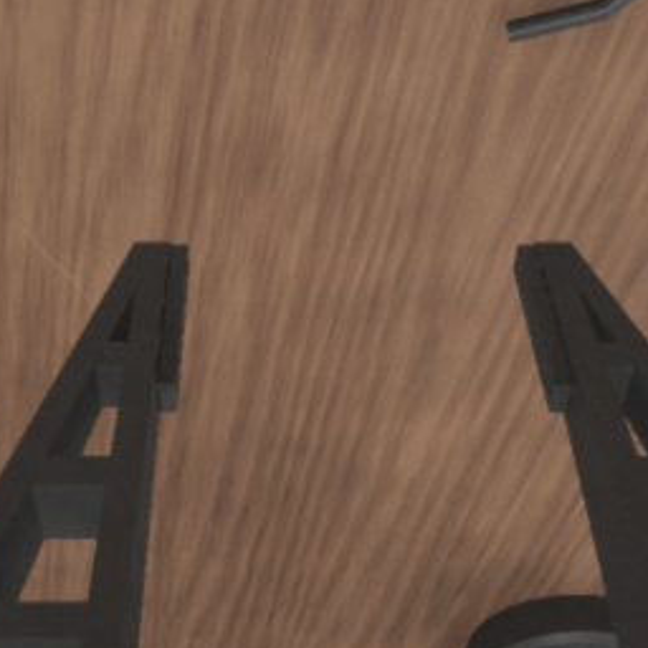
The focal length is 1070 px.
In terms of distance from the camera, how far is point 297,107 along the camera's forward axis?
303 mm

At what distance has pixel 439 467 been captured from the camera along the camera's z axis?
41.9 centimetres

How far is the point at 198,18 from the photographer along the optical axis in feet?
0.925

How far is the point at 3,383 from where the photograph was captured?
0.386 metres

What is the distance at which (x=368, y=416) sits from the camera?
15.67 inches

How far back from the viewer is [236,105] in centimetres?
30.2

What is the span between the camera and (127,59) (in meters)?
0.291

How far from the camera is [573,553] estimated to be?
0.458m

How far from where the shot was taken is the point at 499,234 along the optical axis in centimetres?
33.7
